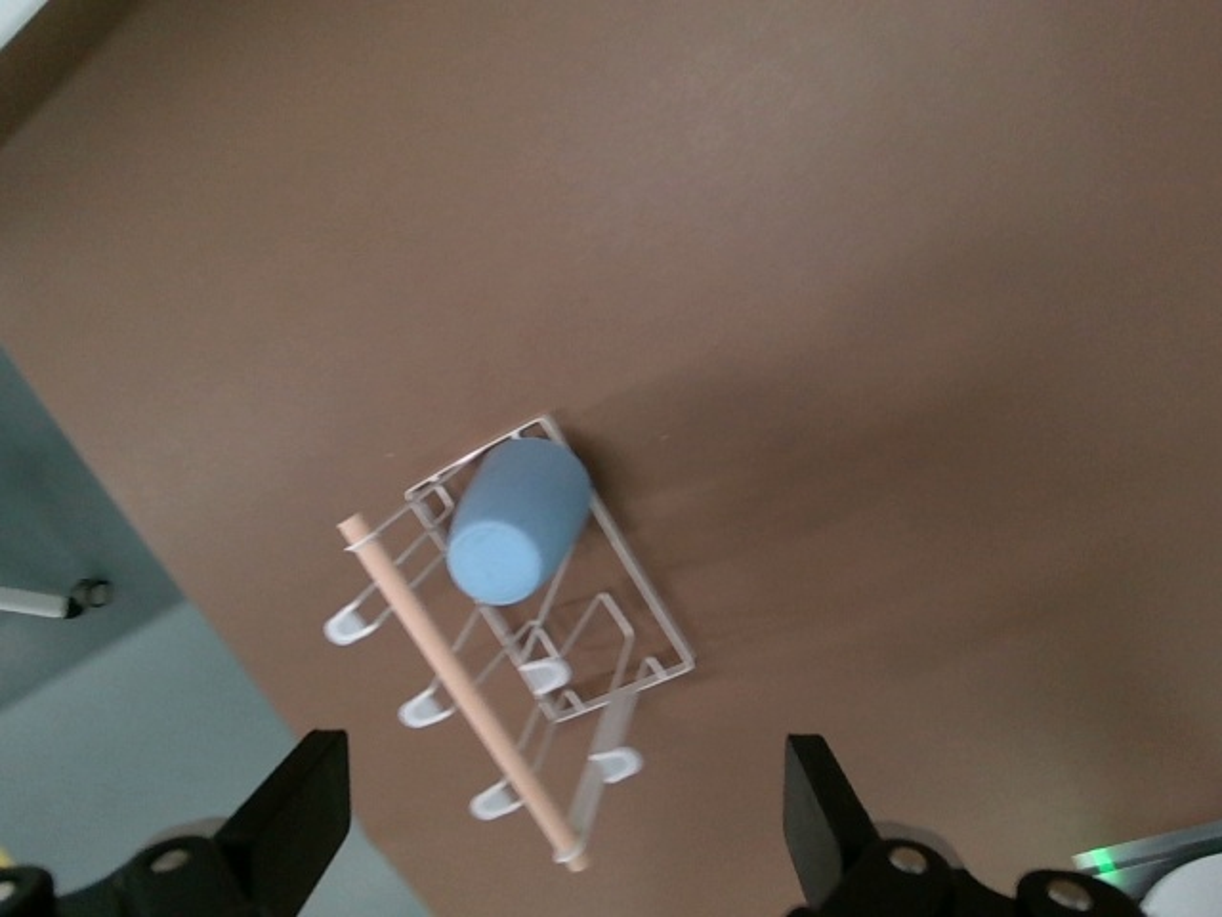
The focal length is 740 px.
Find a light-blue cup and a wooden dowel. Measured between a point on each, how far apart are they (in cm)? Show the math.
Light-blue cup: pixel (520, 516), depth ≈ 41.3 cm
Wooden dowel: pixel (434, 648), depth ≈ 38.9 cm
Difference across the image ≈ 8.0 cm
Depth difference = 41.3 - 38.9 = 2.4 cm
Total distance = √(difference across the image² + depth difference²) = √(8.0² + 2.4²) = 8.4 cm
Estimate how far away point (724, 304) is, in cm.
48.3
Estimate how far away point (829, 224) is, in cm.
45.5
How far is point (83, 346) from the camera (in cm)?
58.9
